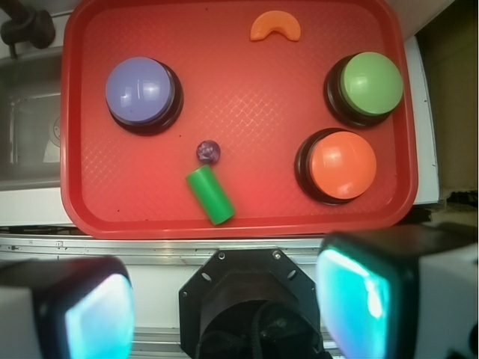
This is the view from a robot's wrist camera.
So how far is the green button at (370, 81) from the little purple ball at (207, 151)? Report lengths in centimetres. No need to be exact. 19
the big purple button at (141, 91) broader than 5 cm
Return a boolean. True
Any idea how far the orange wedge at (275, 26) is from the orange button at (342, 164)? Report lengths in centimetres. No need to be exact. 18
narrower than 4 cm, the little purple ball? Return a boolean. True
